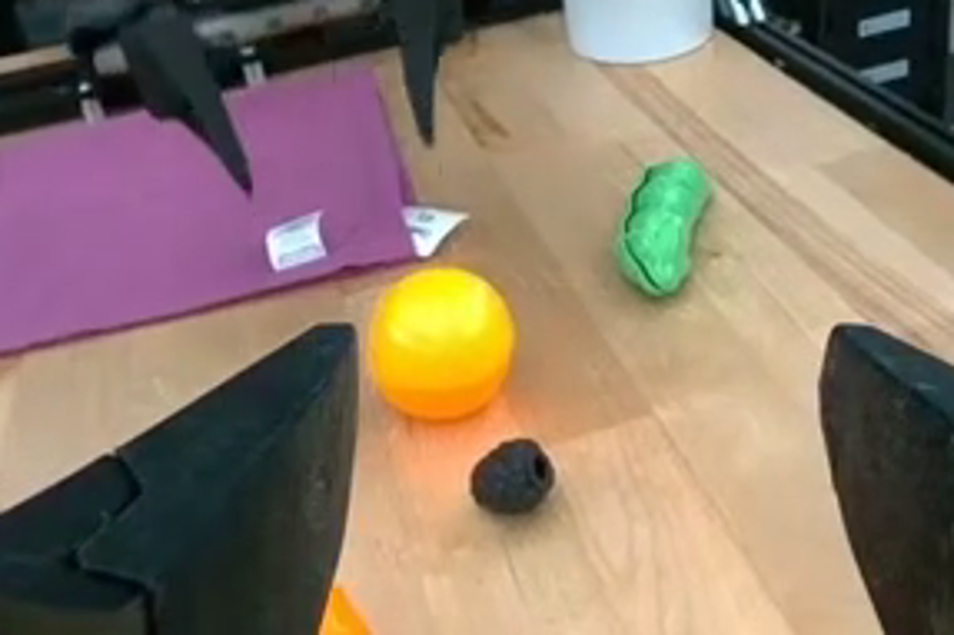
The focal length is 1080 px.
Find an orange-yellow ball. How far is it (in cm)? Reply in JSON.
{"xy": [443, 320], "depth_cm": 37.9}
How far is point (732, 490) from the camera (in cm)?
34.6
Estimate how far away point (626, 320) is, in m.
0.436
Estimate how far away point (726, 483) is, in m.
0.349
